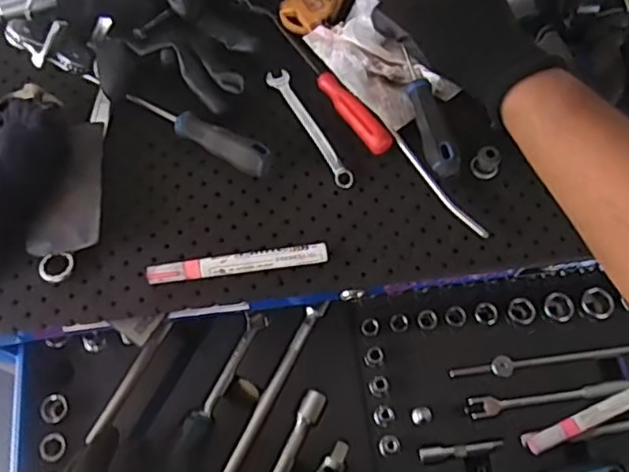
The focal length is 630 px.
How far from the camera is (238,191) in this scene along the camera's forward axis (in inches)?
21.37

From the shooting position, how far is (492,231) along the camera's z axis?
525 mm

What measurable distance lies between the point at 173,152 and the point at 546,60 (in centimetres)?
31.6

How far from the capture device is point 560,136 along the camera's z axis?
390mm

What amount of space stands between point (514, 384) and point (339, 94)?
0.303 m

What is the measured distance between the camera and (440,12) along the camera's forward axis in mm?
445

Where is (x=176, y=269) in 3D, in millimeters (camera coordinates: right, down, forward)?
(-110, 27, 497)

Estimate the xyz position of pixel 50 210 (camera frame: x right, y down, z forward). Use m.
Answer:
(-0.221, -0.021, 0.519)

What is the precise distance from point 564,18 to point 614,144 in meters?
0.237

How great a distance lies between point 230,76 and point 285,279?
7.54 inches

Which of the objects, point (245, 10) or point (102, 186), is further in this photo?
point (245, 10)

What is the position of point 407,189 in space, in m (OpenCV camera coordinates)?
(0.080, -0.040, 0.542)

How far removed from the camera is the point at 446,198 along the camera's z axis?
52.3cm

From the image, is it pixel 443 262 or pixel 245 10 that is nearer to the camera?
pixel 443 262

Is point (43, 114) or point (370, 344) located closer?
point (43, 114)

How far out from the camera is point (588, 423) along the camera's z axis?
53.3 centimetres

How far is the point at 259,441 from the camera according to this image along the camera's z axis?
21.24 inches

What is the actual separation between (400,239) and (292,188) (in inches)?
4.08

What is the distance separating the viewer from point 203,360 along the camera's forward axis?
1.865 ft

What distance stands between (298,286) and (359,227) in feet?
0.240

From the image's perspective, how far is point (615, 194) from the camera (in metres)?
0.373
